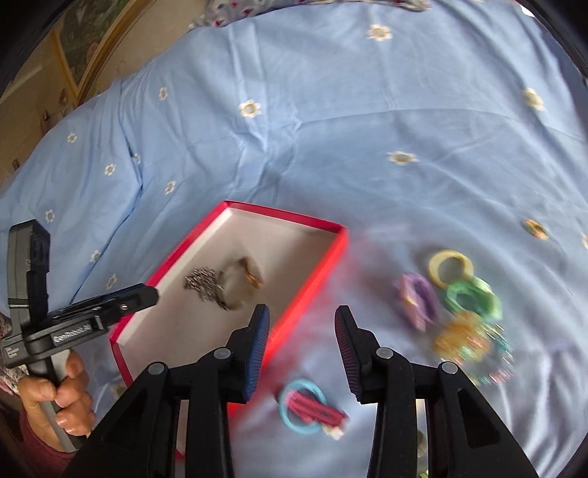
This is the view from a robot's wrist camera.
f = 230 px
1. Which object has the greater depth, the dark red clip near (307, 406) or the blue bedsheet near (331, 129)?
The blue bedsheet is farther.
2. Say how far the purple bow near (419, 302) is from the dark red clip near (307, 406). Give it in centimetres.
approx 11.7 cm
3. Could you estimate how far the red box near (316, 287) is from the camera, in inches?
It's about 8.3 in away.
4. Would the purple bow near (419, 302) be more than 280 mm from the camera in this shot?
Nope
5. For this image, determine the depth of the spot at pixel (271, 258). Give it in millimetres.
265 mm.
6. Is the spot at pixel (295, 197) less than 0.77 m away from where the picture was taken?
Yep
